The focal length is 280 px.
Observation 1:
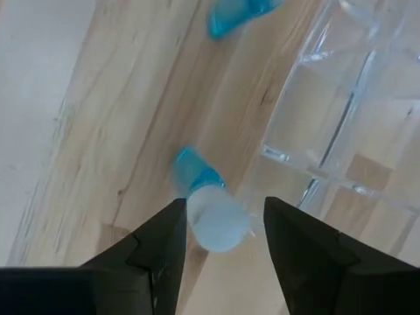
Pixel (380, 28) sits 21.7 cm from the camera.
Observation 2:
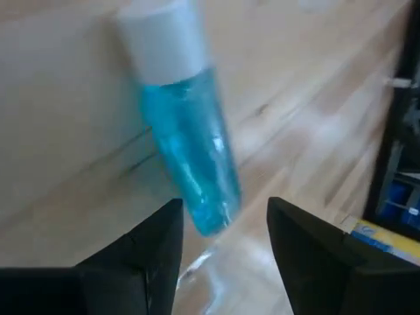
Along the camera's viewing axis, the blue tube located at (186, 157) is 10.3 cm out.
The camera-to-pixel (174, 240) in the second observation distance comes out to 8.3 cm.
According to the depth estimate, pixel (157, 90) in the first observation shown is 18.2 cm from the camera.
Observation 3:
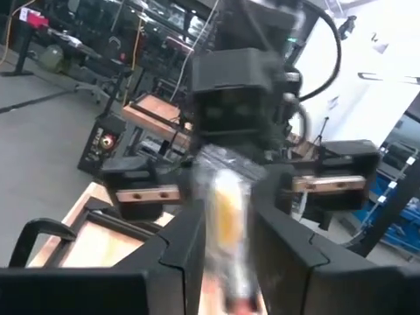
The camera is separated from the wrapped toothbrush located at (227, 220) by 10.6 cm.
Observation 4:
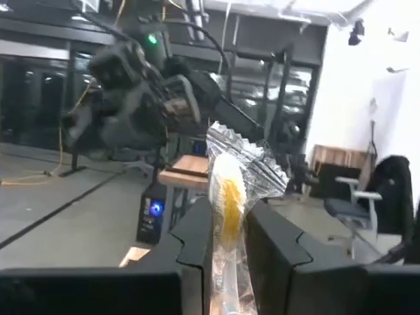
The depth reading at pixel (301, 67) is 506.4 cm.
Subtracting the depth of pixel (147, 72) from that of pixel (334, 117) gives 464.3 cm.
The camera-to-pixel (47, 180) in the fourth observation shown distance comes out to 392.9 cm.
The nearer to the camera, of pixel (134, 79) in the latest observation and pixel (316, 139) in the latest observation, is pixel (134, 79) in the latest observation.
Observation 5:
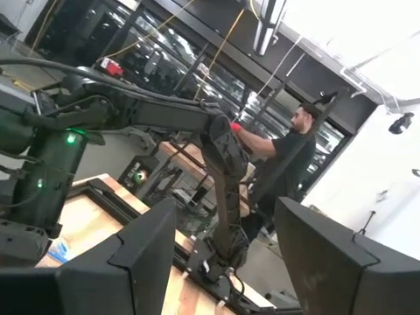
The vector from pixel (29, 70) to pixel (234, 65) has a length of 320.8 cm.
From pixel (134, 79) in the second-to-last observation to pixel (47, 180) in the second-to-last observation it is 424.5 cm.
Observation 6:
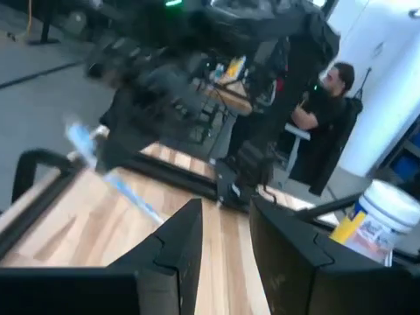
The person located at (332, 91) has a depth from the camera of 214.3 cm.
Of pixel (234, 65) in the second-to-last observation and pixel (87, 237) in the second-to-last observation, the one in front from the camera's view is pixel (87, 237) in the second-to-last observation.
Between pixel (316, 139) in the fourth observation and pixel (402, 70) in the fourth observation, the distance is 162.4 cm.
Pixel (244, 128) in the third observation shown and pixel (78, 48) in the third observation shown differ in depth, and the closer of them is pixel (244, 128) in the third observation shown.
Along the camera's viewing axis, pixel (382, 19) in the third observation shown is 441.8 cm out.
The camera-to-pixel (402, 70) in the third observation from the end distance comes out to 436.4 cm.
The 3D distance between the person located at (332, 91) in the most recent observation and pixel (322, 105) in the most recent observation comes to 12.3 cm.
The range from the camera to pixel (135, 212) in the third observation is 21.6 cm.
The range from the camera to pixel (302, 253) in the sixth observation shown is 6.4 cm.
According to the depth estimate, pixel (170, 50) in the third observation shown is 451.2 cm from the camera.
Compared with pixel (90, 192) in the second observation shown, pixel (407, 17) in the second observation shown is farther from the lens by 24.3 cm.
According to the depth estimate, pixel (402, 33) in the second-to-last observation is 320.0 cm from the camera.
